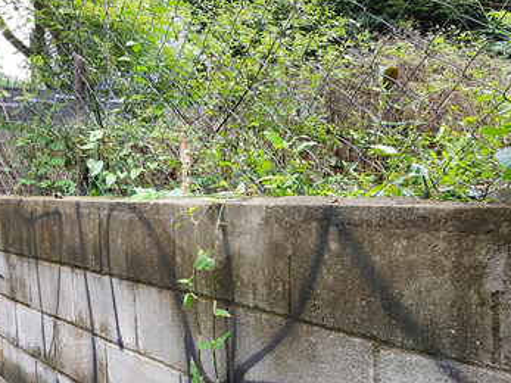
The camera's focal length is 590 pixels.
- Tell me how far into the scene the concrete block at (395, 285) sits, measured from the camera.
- 1005 mm
